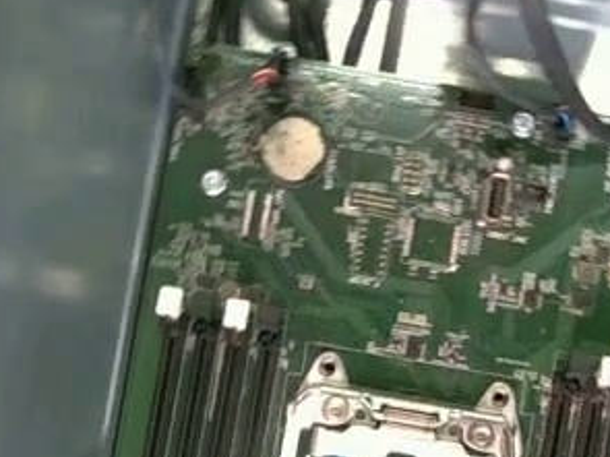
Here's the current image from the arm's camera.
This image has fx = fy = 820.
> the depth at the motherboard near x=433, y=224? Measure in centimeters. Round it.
~26 centimeters.
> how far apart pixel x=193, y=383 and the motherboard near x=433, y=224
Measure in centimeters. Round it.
~9 centimeters.
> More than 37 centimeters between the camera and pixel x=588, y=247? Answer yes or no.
No.
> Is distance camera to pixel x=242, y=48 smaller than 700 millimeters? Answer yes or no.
Yes.
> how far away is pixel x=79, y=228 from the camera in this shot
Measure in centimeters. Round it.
~21 centimeters.
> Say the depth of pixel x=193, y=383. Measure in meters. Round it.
~0.26 meters.
